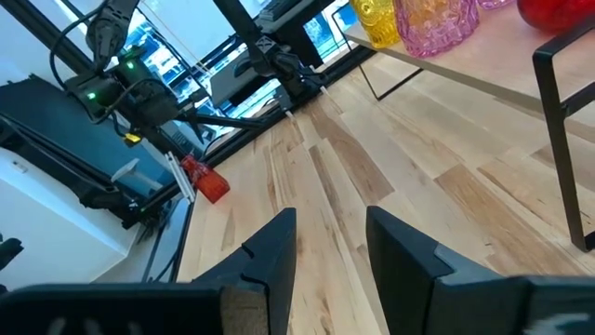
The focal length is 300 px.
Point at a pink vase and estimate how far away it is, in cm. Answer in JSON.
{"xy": [437, 22], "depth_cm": 26.5}
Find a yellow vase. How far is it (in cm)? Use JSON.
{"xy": [385, 33], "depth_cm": 35.0}
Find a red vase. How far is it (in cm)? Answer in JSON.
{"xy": [552, 15], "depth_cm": 19.5}
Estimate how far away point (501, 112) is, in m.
0.383
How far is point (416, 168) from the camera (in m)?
0.399
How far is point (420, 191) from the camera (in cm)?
36.9
